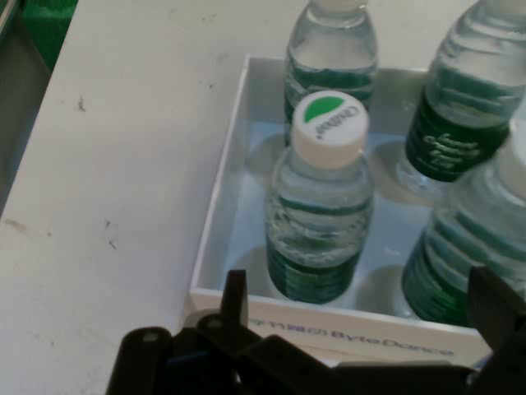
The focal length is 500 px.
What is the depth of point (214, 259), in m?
0.341
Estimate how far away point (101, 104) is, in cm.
47.8
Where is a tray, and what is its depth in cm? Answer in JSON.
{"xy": [370, 324], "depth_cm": 28.9}
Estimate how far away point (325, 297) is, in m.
0.314
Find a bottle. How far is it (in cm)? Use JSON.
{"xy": [320, 195], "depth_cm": 23.8}
